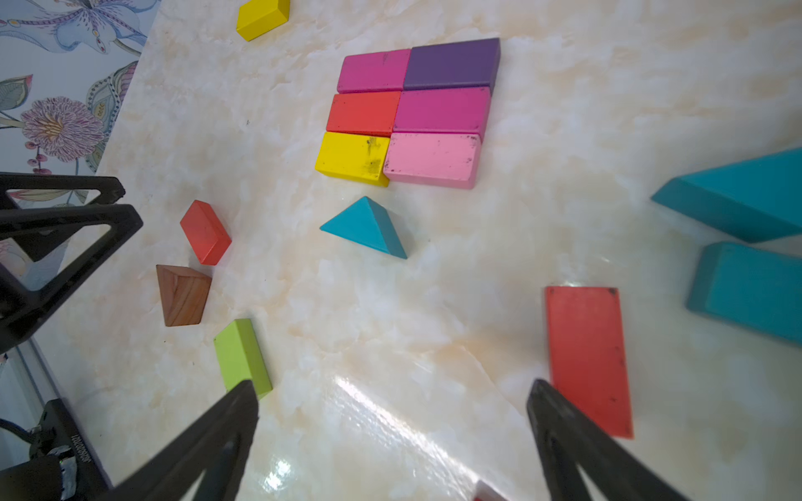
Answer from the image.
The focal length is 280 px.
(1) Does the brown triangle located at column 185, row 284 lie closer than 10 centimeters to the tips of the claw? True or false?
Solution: False
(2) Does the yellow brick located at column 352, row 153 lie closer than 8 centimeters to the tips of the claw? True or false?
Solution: False
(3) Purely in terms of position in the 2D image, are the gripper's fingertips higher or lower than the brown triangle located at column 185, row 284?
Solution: Lower
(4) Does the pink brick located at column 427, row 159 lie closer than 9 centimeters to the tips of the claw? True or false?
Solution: False
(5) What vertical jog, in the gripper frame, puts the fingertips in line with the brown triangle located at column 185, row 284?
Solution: Down: 5.8 centimeters
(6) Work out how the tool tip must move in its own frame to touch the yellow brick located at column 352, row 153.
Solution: Left: 3.1 centimeters, up: 4.9 centimeters and forward: 15.0 centimeters
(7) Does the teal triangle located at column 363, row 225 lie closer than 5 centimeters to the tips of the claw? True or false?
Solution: False
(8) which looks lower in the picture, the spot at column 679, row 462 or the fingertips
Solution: The spot at column 679, row 462
